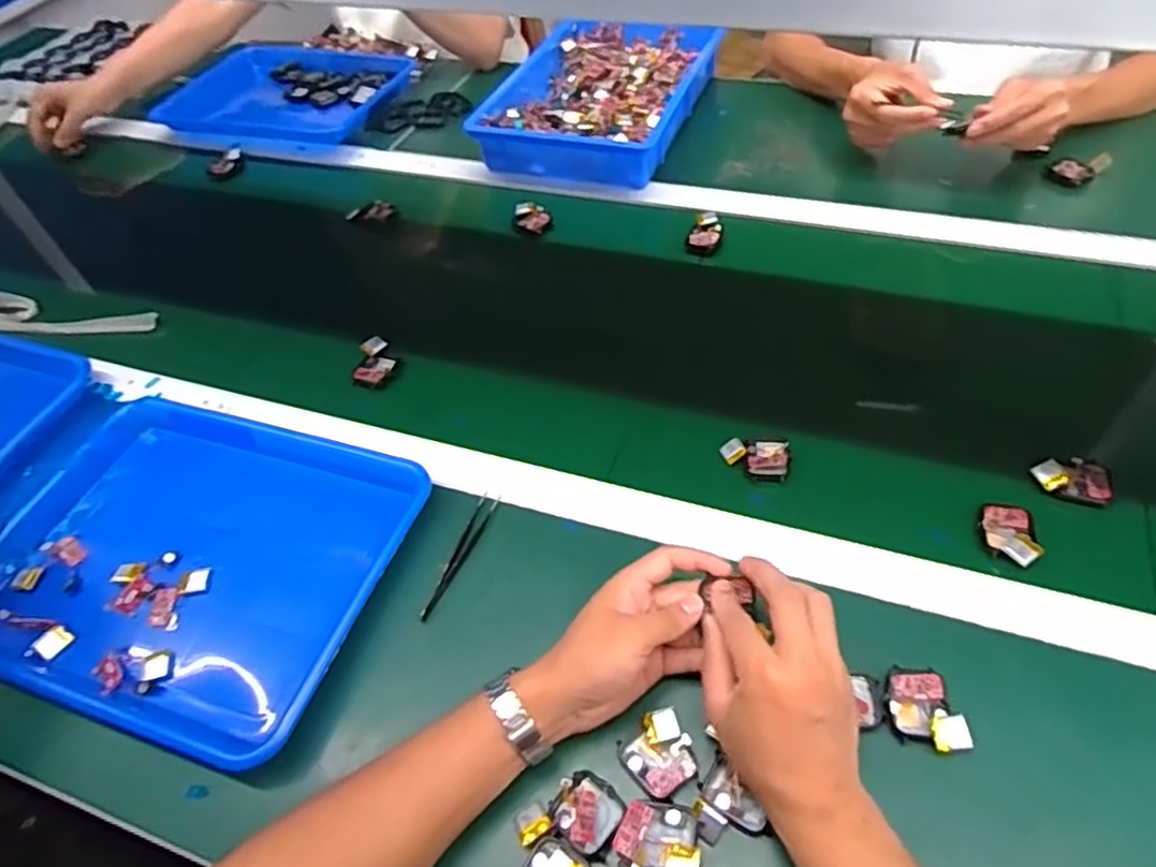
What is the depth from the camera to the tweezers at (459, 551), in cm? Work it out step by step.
Edge pixels: (492, 498), (421, 621)
True size across the view ≈ 11.3 cm
Size in pixels = √((492 − 421)² + (621 − 498)²) = 142 px
Focal length ≈ 710 px
Depth = focal length × true size / size in pixels = 710 × 11.3 / 142 = 56.5 cm
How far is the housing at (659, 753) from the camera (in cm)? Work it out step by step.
Edge pixels: (644, 715), (694, 778)
True size across the view ≈ 5.2 cm
Size in pixels = √((694 − 644)² + (778 − 715)²) = 80 px
Depth = focal length × true size / size in pixels = 710 × 5.2 / 80 = 46.1 cm
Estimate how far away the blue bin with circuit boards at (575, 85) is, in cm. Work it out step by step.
Edge pixels: (467, 116), (688, 116)
True size across the view ≈ 30.3 cm
Size in pixels = 688 − 467 = 221 px
Depth = focal length × true size / size in pixels = 710 × 30.3 / 221 = 97.3 cm
